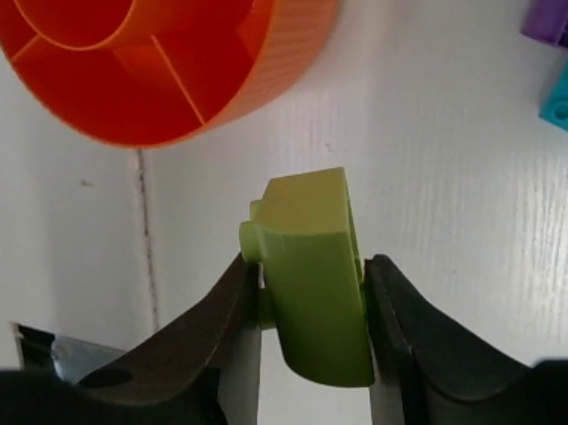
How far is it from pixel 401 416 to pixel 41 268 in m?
0.406

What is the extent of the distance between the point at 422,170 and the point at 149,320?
0.219 m

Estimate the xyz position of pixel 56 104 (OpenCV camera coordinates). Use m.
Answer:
(-0.104, -0.050, 0.274)

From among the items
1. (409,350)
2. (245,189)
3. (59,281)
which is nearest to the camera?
(409,350)

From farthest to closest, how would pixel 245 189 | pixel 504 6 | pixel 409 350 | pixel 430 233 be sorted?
pixel 245 189, pixel 430 233, pixel 504 6, pixel 409 350

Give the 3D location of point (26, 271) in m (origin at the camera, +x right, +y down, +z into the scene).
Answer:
(-0.186, 0.042, 0.444)

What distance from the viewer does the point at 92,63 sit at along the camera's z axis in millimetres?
307

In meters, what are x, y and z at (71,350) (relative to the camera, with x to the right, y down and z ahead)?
(-0.155, 0.101, 0.448)

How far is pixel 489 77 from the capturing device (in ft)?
0.913

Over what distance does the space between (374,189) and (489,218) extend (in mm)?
62

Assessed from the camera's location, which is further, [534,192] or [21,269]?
[21,269]

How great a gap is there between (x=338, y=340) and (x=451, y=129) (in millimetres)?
195

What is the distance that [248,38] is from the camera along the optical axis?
293 millimetres

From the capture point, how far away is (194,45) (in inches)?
10.08

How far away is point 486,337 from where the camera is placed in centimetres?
32.2

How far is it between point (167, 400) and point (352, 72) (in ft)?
0.862

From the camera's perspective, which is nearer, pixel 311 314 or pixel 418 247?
pixel 311 314

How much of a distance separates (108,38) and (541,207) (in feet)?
0.704

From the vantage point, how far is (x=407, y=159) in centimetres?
30.8

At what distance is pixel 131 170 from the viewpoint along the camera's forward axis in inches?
14.87

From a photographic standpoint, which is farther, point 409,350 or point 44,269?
point 44,269

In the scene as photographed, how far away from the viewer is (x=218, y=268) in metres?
0.380

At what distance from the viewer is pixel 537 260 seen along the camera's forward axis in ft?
0.975
